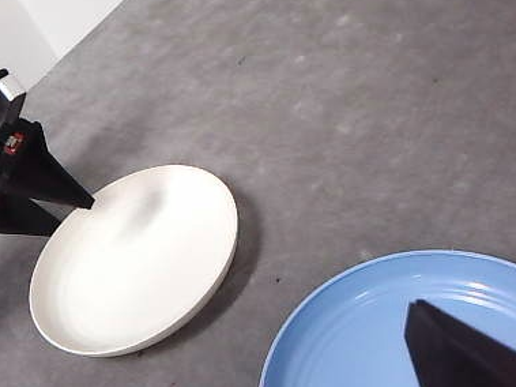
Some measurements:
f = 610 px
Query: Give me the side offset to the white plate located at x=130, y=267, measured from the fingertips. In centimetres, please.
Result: Left 4.6 centimetres.
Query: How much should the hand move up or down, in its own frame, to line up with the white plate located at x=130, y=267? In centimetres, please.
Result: Down 20.5 centimetres.
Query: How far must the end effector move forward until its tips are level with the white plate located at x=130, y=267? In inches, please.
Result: 14.8 inches.
